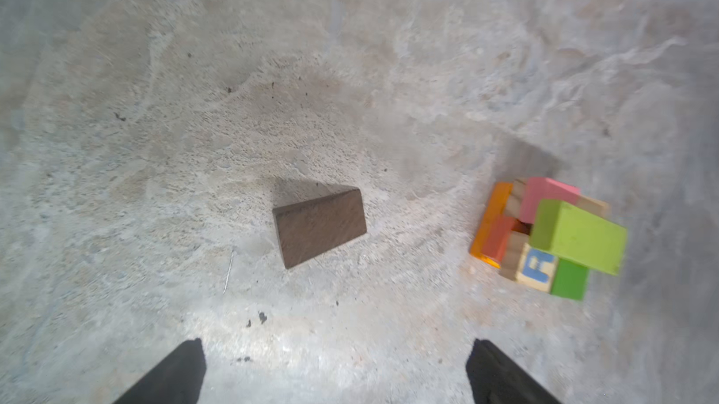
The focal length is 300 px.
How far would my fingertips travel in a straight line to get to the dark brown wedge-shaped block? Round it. 4in.
